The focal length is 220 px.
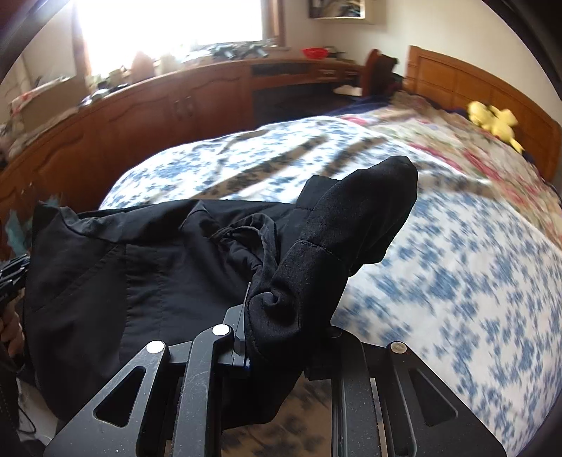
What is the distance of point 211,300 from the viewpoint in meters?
0.160

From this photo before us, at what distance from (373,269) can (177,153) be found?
478 mm

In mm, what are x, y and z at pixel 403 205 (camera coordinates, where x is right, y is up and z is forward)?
(61, 13, 90)

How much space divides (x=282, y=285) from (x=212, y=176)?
0.366 meters

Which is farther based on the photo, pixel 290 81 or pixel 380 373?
pixel 290 81

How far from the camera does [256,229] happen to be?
0.183 meters

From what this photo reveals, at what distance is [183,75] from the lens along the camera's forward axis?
677 mm

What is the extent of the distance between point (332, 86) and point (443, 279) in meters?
1.615

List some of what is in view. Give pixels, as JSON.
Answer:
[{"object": "yellow plush toy", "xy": [495, 121]}]

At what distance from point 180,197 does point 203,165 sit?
0.388ft

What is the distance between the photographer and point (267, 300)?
0.079 metres

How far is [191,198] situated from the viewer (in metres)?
0.334

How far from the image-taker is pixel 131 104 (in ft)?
1.960

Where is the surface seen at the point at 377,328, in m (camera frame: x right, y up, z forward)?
(0.107, -0.100, 0.193)

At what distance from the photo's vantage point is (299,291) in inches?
2.92

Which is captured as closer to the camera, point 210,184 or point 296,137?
point 210,184

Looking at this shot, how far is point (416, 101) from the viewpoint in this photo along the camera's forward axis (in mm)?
982

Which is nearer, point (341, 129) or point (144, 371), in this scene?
point (144, 371)
